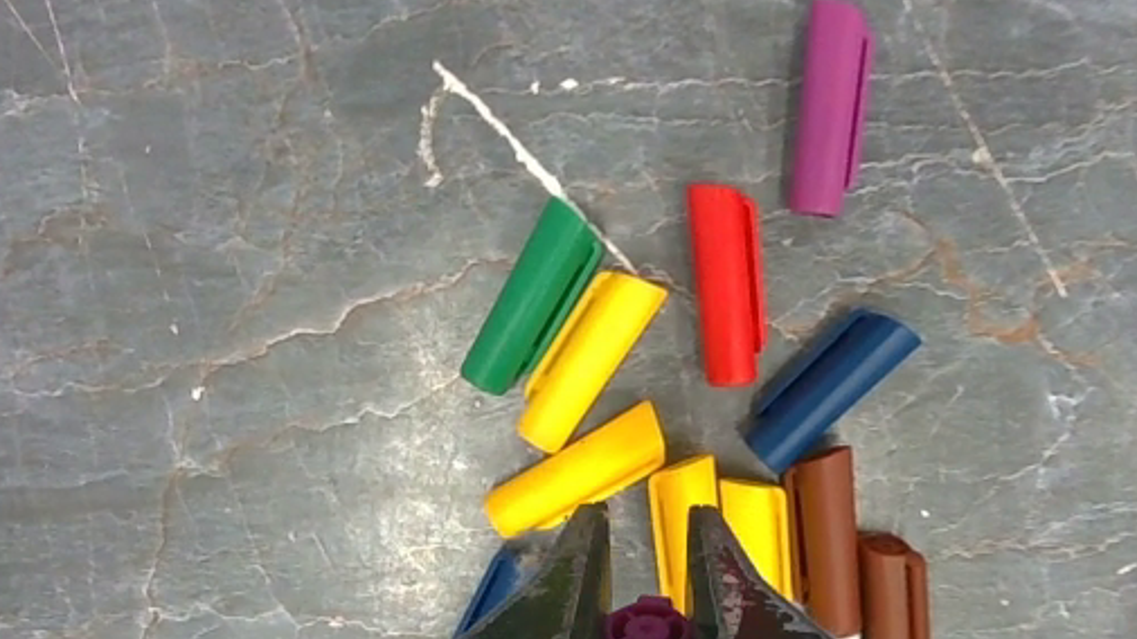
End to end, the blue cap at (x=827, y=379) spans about 4.0 centimeters.
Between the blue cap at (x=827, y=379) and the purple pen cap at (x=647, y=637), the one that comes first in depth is the purple pen cap.
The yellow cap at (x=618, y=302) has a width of 1.4 centimeters.
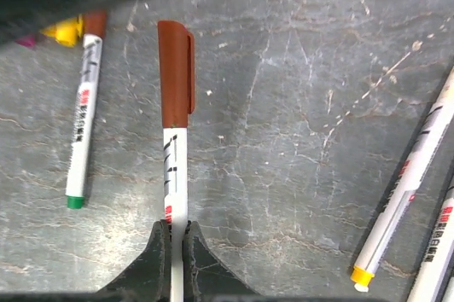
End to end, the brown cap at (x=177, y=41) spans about 4.0 centimeters.
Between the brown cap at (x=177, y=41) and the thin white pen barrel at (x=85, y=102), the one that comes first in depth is the brown cap.
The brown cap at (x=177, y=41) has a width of 1.4 centimeters.
